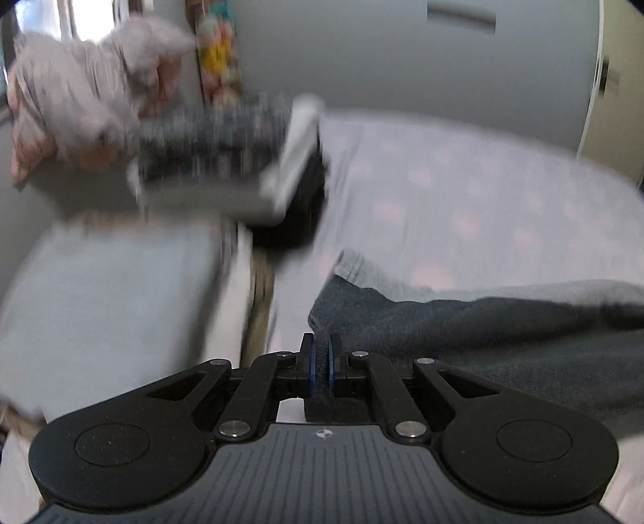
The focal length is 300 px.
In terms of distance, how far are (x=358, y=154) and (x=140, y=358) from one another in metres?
0.690

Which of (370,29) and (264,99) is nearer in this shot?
(264,99)

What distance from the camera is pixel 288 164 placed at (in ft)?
1.269

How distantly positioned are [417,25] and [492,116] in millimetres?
695

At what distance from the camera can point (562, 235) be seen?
48.7 cm

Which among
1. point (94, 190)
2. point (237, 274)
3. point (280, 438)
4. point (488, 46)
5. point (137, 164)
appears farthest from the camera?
point (488, 46)

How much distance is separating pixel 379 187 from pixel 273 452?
59.0 cm

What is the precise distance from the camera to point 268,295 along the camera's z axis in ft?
1.128

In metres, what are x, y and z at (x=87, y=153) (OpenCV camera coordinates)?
(-0.805, -0.399, 0.728)

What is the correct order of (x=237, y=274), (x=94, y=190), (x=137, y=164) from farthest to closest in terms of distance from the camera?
(x=94, y=190), (x=137, y=164), (x=237, y=274)

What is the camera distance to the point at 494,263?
435mm

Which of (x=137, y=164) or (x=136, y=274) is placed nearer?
(x=136, y=274)

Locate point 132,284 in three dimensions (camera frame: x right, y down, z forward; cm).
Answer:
(-13.6, 1.0, 18.2)

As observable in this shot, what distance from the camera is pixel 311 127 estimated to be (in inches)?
18.51

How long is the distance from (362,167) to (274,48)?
1.427 meters

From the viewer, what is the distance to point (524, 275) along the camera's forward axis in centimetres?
41.3

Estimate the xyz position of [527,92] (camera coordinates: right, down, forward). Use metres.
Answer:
(1.214, -1.053, 1.219)

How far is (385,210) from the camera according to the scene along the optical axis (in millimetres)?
532

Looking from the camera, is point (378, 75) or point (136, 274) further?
point (378, 75)

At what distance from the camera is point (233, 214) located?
408mm

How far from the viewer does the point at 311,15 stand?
126.6 centimetres

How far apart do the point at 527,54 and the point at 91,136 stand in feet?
6.937

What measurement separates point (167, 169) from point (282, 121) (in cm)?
17.8
